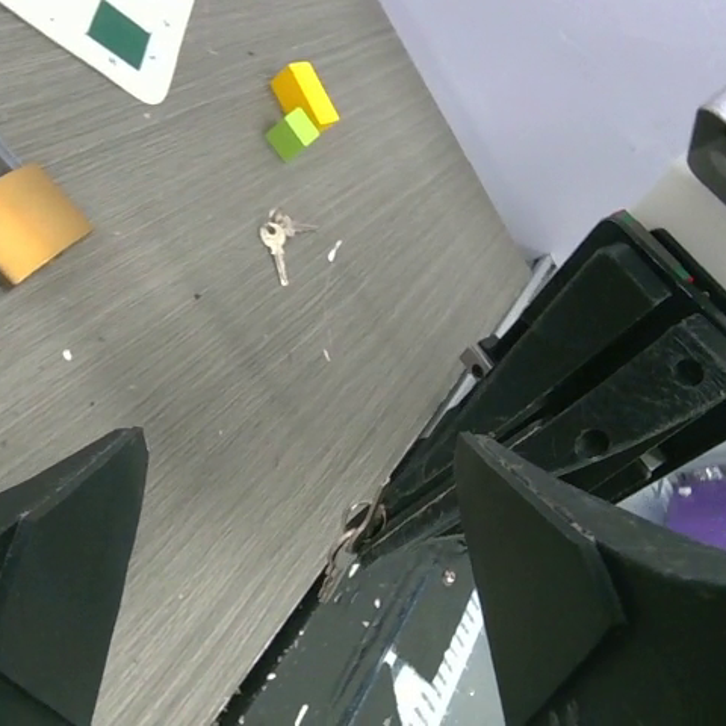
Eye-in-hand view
Straight-line check: does the brass padlock at [18, 218] lie more than 120mm from the fingertips? (Y/N) -> Y
Toward which side of the picture must the small silver key at [271, 230] be pushed to come into line with the gripper? -> right
